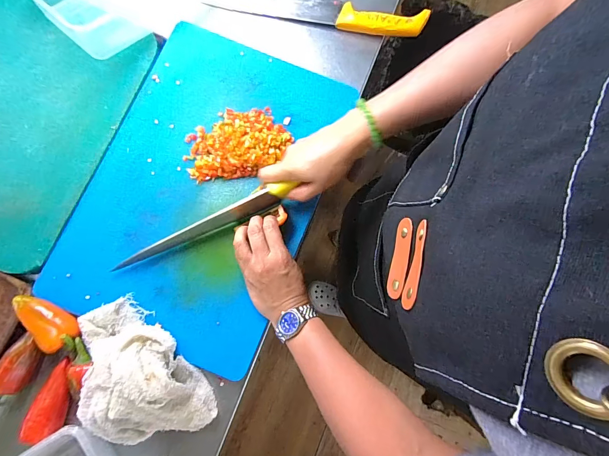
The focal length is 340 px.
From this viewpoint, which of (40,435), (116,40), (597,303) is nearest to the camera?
(597,303)

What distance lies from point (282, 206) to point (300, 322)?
0.519 feet

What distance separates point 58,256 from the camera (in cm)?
45.3

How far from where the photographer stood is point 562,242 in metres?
0.147

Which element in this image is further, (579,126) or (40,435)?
(40,435)

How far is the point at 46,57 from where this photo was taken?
1.605ft

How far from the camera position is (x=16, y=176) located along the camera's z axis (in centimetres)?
46.7

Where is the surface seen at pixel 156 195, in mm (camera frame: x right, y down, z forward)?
(-207, -46, 474)

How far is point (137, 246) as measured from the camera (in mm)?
454

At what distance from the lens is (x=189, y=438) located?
0.438 m

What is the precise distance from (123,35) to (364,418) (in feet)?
1.902

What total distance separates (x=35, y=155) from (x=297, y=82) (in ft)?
1.257

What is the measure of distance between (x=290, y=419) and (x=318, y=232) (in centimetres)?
68.5

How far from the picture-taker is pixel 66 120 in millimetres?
480

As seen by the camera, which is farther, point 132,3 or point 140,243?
point 132,3

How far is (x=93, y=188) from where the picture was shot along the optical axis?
0.472m

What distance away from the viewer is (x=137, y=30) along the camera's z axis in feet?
1.642

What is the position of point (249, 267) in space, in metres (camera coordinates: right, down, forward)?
(-0.068, 0.049, 0.420)

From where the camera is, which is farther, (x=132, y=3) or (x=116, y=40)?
(x=132, y=3)

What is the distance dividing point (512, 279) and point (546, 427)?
61 millimetres

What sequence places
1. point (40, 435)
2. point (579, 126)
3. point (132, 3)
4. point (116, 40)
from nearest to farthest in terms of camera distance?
point (579, 126), point (40, 435), point (116, 40), point (132, 3)

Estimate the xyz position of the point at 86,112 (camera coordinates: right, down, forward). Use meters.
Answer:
(-0.309, -0.163, 0.481)

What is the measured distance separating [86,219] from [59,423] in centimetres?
25.2
